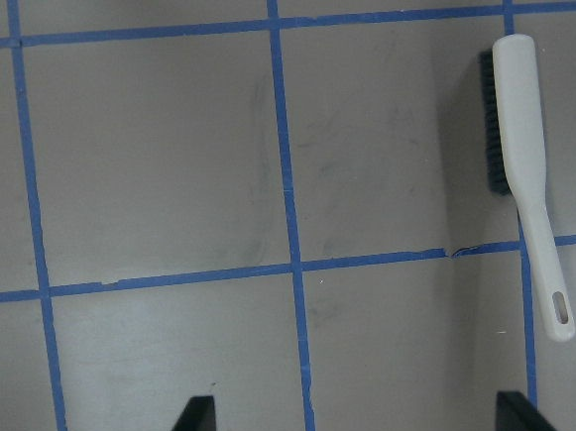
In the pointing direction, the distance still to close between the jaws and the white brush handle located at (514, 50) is 0.28 meters.
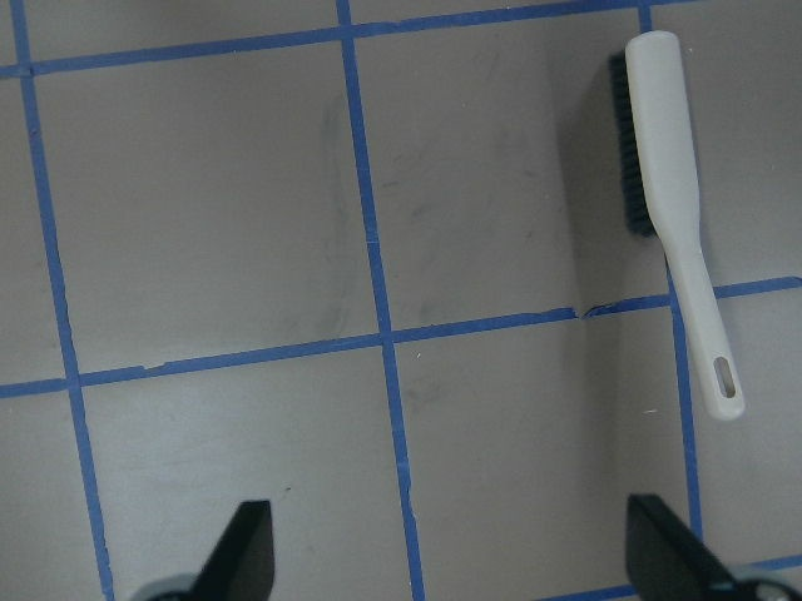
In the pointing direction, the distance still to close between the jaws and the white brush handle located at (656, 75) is 0.28 meters.
